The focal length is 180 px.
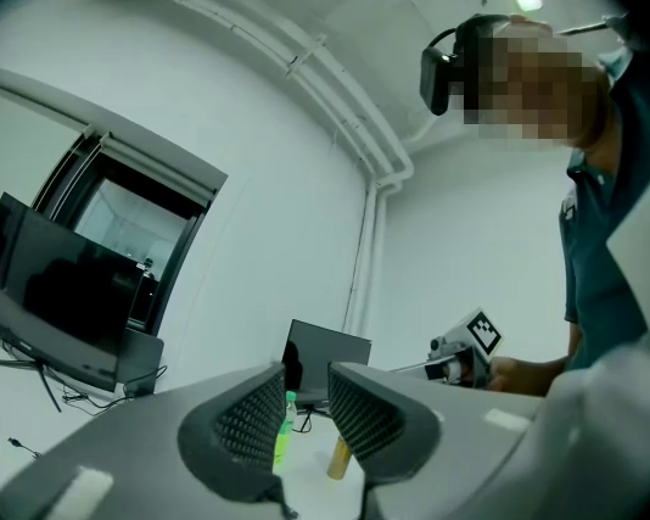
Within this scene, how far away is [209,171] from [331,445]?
134.4cm

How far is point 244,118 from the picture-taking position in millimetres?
924

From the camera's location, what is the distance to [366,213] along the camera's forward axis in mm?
1677

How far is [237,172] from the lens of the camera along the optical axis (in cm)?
85.7

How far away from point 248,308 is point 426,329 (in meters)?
1.19

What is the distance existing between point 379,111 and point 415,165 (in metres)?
0.94

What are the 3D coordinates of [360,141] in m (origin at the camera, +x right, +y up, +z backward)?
(0.342, 1.100, -1.570)

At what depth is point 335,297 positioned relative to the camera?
4.137ft

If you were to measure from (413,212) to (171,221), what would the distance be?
6.278 ft

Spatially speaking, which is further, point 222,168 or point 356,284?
point 356,284

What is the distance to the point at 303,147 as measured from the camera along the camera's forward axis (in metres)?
1.27

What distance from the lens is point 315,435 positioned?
0.57 metres

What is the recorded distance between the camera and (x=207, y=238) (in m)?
0.70

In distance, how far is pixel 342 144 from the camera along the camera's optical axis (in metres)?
1.66

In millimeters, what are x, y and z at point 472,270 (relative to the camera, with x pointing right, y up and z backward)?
(1083, -59, -1161)

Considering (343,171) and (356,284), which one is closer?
(356,284)

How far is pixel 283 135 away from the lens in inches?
44.67

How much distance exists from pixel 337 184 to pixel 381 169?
0.63m

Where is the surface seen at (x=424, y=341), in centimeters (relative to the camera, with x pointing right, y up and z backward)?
(71.4, -56.4, -115.3)

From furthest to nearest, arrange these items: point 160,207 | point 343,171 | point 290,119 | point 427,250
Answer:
point 343,171
point 427,250
point 290,119
point 160,207

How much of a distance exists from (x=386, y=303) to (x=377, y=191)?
3.956 ft

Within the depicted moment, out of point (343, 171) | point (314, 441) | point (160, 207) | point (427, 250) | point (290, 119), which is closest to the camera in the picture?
point (314, 441)

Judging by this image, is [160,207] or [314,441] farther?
[160,207]
